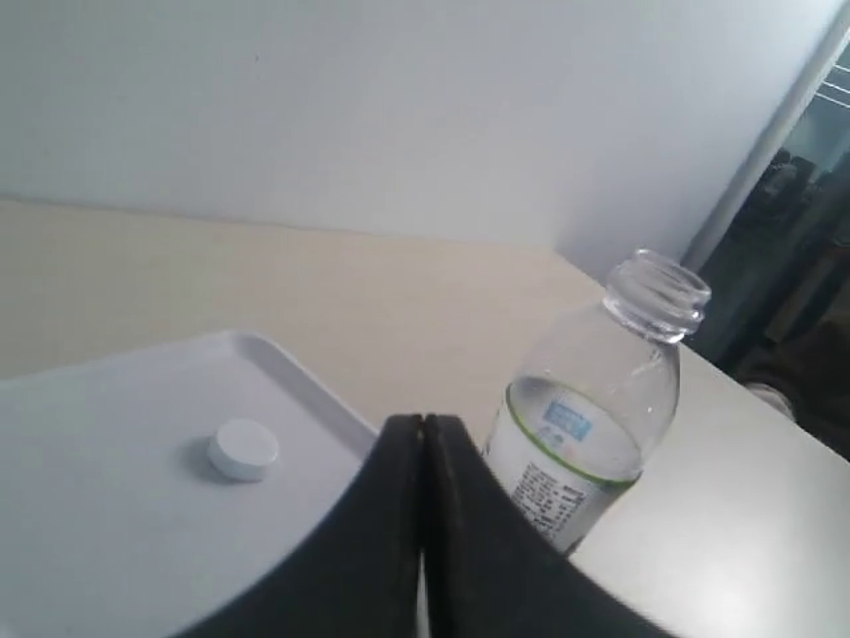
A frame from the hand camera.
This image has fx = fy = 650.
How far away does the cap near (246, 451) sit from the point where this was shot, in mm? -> 383 millimeters
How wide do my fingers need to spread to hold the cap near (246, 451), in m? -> 0.038 meters
